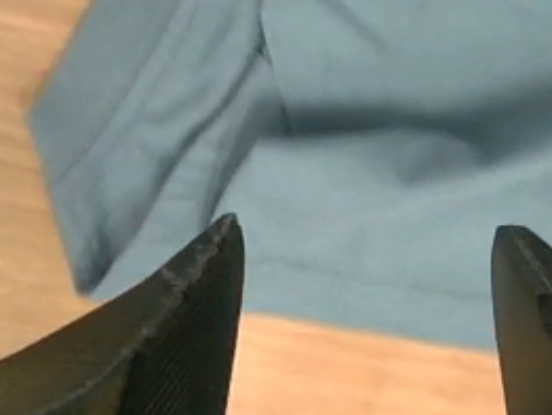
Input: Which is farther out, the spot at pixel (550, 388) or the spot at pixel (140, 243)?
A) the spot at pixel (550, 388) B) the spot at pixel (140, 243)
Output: B
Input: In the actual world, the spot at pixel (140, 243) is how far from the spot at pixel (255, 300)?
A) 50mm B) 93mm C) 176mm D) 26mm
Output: A
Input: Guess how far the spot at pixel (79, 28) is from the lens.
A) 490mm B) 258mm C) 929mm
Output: B
